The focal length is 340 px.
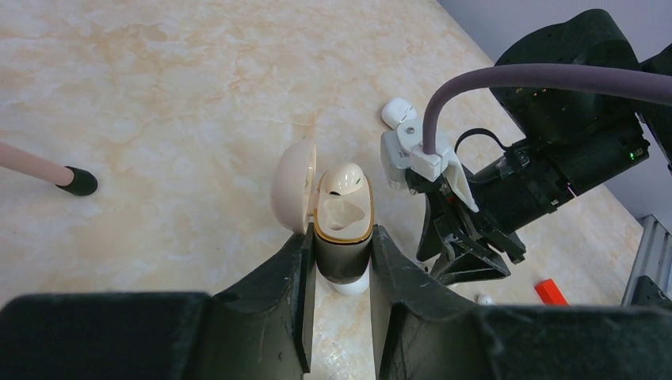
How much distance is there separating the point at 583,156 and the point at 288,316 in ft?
0.798

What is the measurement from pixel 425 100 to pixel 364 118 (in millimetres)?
141

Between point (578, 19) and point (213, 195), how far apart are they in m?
0.300

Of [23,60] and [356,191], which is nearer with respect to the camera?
[356,191]

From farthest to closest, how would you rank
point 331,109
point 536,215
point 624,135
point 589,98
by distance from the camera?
1. point 331,109
2. point 536,215
3. point 624,135
4. point 589,98

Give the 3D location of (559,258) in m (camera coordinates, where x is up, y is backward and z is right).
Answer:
(-0.101, -0.499, 0.320)

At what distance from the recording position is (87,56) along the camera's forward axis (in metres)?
0.328

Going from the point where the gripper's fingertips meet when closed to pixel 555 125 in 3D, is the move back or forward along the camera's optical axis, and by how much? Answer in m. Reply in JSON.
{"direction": "forward", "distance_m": 0.063}

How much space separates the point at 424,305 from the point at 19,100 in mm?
369

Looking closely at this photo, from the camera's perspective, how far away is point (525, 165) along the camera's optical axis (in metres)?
0.252

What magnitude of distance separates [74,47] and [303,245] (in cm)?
36.1

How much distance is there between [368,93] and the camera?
0.494 meters

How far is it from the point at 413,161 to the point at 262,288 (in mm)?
164

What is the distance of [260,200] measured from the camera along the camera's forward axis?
1.097ft

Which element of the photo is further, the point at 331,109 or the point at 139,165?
the point at 331,109

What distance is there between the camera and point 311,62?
0.471 meters

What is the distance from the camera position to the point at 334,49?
509 mm

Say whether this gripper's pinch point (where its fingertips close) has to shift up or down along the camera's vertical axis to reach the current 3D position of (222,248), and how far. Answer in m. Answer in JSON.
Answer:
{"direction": "down", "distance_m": 0.032}

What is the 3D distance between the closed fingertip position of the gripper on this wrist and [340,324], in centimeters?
18.9

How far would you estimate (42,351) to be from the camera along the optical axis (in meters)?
0.031

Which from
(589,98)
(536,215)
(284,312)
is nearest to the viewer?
(284,312)

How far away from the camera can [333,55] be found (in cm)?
50.1

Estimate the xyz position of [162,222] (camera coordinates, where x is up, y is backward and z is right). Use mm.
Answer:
(-28, -285, -149)

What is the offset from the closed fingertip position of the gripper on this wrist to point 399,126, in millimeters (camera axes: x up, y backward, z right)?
(65, -94, 41)

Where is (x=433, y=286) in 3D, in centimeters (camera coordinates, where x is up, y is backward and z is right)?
(-2.3, -8.2, 2.2)

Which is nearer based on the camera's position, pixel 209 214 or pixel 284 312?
pixel 284 312

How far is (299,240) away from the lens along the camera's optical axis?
0.397ft
